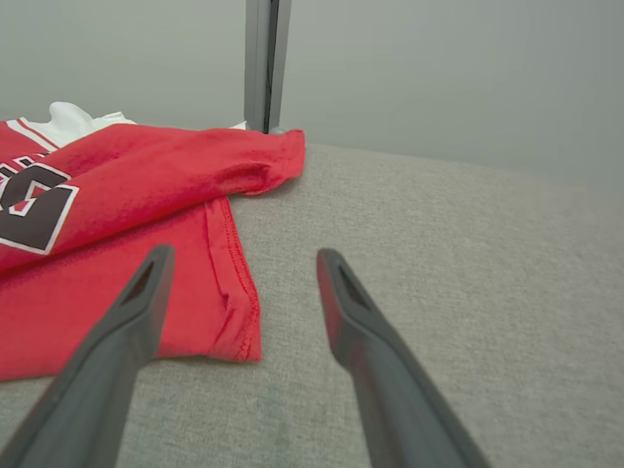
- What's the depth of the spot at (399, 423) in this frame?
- 6.6 centimetres.
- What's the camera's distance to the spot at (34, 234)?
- 16.4 centimetres.
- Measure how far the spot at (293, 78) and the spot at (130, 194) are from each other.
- 44.9 centimetres.
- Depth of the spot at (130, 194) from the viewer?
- 19.7 centimetres.
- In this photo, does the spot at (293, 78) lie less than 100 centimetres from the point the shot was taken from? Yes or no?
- Yes.
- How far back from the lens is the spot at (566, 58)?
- 53.6 centimetres.
